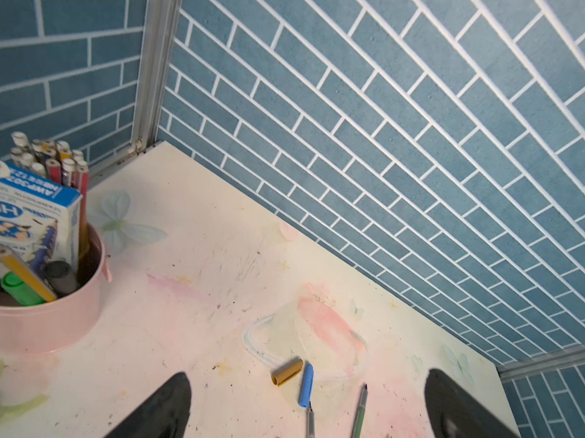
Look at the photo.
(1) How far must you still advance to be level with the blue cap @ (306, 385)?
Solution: 18.0 cm
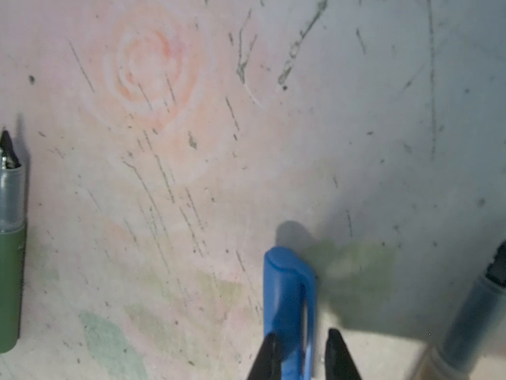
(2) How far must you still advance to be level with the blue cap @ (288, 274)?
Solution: 0.9 cm
